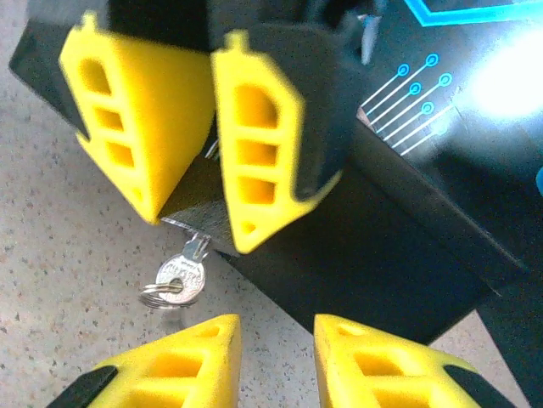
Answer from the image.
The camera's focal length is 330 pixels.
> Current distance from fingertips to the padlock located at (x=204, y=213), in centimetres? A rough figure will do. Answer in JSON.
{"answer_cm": 4}
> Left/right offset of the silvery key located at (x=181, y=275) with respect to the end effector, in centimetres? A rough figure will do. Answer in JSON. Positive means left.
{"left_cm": 3}
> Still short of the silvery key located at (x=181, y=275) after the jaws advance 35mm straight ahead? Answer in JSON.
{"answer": false}
